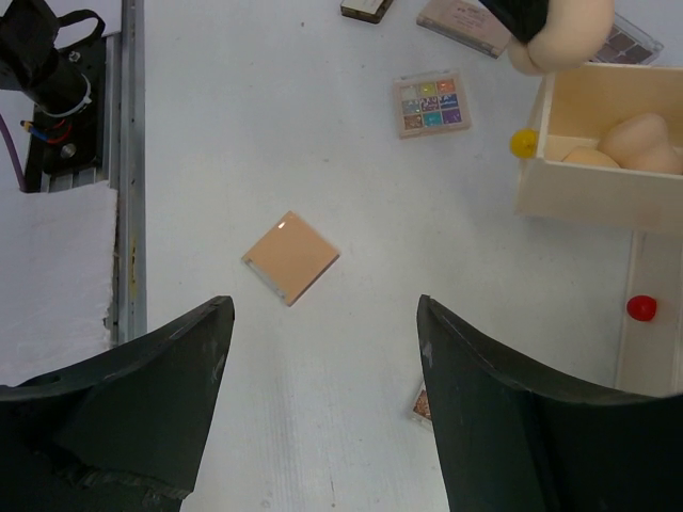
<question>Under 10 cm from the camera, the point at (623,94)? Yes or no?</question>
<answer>No</answer>
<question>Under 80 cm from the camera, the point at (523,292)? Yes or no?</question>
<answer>Yes</answer>
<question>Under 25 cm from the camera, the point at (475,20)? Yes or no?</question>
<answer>No</answer>
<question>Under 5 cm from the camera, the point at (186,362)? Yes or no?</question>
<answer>No</answer>
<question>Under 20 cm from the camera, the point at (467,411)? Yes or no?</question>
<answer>Yes</answer>
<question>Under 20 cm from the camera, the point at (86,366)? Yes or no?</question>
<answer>Yes</answer>
